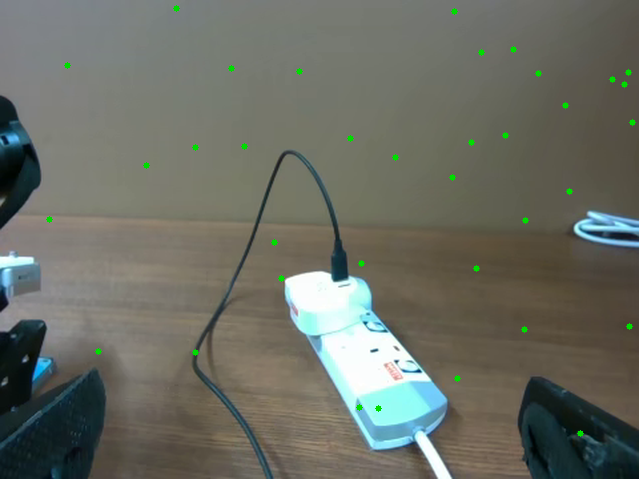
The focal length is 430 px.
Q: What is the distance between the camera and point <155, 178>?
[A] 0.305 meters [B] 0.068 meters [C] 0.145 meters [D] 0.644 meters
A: [D] 0.644 meters
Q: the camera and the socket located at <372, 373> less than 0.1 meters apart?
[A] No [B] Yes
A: [A] No
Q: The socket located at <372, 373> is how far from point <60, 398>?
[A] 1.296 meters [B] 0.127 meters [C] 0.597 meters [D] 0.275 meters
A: [D] 0.275 meters
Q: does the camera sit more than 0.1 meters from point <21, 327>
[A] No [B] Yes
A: [B] Yes
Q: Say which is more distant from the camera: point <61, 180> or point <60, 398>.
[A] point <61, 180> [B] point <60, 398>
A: [A] point <61, 180>
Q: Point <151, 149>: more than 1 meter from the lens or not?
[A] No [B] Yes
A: [A] No
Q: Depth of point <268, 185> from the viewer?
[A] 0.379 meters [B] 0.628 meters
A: [B] 0.628 meters
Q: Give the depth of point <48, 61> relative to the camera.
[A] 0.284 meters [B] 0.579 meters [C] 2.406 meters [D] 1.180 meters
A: [B] 0.579 meters
